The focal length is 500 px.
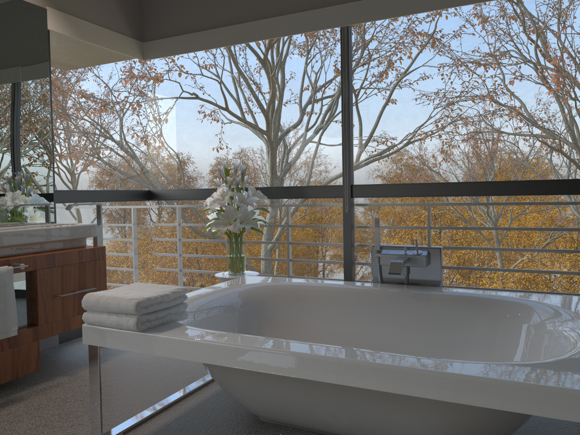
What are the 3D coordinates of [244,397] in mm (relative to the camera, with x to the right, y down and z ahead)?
(-189, 779, 2109)

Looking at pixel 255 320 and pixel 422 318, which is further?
pixel 255 320

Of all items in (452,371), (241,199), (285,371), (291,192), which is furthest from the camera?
(291,192)

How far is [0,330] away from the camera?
8.31 ft

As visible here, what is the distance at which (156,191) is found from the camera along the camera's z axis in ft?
14.2

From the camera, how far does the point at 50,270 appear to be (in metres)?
2.90

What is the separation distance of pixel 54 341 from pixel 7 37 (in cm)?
202

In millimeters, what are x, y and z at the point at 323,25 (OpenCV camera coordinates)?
(238, -1317, 3543)

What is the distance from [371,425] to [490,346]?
82cm

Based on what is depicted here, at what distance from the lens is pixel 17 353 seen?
2.72 meters

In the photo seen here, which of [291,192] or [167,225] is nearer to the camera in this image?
[291,192]

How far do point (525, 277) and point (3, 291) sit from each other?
34676mm

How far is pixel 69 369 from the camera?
300 cm

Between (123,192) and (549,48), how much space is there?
10498 mm

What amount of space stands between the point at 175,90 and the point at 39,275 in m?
4.47

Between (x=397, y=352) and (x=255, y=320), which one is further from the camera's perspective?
(x=255, y=320)

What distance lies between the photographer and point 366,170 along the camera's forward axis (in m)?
5.26

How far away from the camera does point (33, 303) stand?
284cm

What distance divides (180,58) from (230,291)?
497cm

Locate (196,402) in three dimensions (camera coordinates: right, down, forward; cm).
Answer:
(-46, 94, 249)

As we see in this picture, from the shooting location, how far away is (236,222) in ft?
10.7

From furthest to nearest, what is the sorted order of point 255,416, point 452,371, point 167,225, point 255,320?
point 167,225, point 255,320, point 255,416, point 452,371

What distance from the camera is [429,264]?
2797 mm
